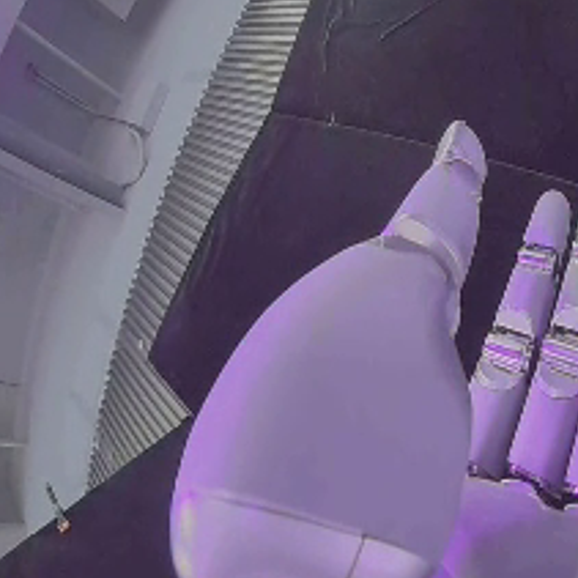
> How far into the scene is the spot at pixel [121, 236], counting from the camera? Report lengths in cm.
around 160.6 cm
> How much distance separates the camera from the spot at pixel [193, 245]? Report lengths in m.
around 1.301 m
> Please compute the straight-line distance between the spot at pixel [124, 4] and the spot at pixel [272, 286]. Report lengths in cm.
around 163.9 cm
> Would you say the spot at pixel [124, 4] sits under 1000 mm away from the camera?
nope
